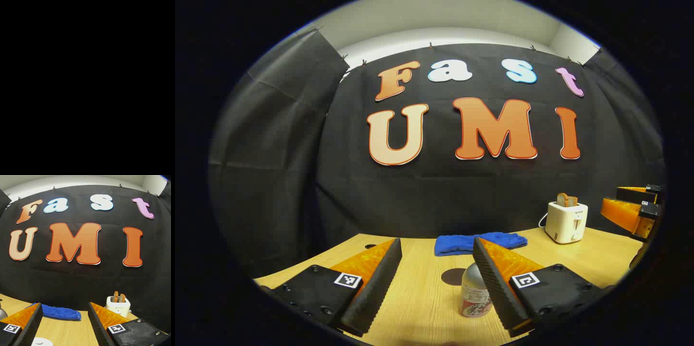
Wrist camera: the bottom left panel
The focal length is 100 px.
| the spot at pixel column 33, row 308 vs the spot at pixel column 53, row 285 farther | the spot at pixel column 53, row 285 |
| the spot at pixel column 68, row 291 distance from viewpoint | 61.1 cm |
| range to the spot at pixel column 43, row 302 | 60.0 cm |
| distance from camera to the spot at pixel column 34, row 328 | 7.8 cm |
